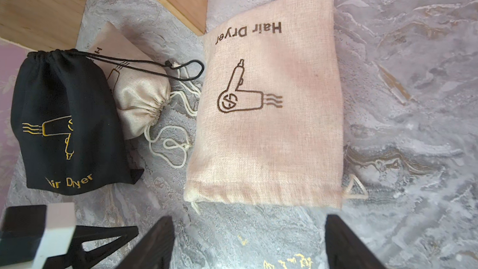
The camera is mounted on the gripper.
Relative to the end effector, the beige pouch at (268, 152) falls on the right.
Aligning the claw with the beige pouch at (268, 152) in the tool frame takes 0.022 metres to the right and 0.053 metres down.
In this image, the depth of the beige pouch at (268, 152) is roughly 0.223 metres.
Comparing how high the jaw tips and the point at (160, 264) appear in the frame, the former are higher.
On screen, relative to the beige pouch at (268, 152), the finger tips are lower.
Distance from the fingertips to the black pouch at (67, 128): 0.355 metres.
